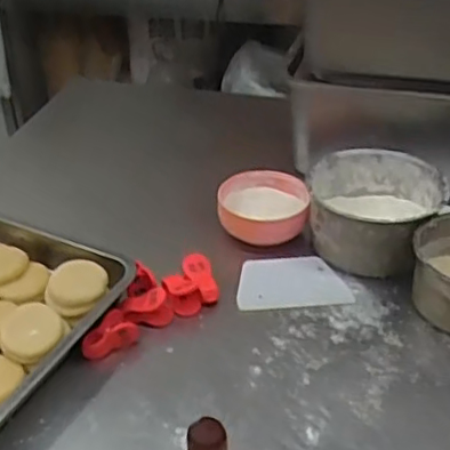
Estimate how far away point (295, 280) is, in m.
0.776
